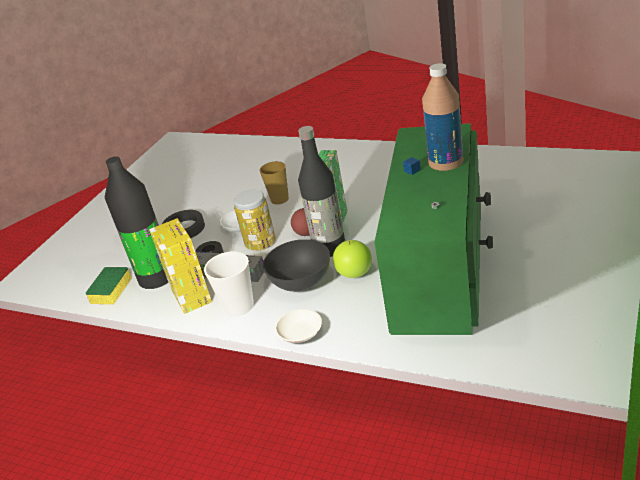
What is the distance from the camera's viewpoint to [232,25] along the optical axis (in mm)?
4455

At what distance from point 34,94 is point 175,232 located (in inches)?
106.86

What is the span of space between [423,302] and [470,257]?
0.420ft

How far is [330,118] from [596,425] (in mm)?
2611

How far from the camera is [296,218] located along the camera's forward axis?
5.601ft

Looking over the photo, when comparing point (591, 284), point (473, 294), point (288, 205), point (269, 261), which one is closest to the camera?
point (473, 294)

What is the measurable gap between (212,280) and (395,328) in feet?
1.237

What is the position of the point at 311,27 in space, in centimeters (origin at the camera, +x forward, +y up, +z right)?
(483.0, 138.4, -5.5)

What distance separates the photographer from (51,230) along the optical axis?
12.801 ft

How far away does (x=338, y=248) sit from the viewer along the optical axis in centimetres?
156.0

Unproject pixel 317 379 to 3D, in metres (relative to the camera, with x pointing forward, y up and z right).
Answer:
(2.679, -0.504, -0.009)

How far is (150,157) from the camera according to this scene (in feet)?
7.330

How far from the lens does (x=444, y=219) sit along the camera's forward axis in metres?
1.320

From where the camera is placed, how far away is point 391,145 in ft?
6.679

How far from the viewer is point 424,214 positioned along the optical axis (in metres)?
1.343

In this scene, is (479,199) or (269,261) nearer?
(479,199)

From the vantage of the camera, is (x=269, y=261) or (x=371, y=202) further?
(x=371, y=202)
